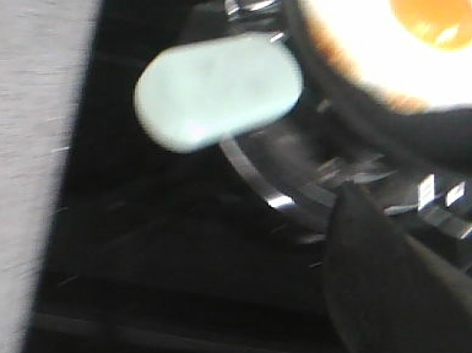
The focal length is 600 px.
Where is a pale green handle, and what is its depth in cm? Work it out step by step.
Location: (217, 96)
Edges: (200, 41), (232, 137)
Size in pixels = √((232 − 200)² + (137 − 41)²) = 101 px
Physical size ≈ 3.5 cm
Distance from the camera = focal length × physical size ÷ size in pixels = 600 × 3.5 ÷ 101 = 20.8 cm
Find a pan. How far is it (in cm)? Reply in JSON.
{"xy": [459, 130], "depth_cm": 26.7}
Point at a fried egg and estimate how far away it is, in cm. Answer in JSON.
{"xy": [405, 12], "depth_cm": 27.6}
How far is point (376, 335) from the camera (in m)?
0.09
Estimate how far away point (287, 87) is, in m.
0.22
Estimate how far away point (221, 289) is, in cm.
28.3
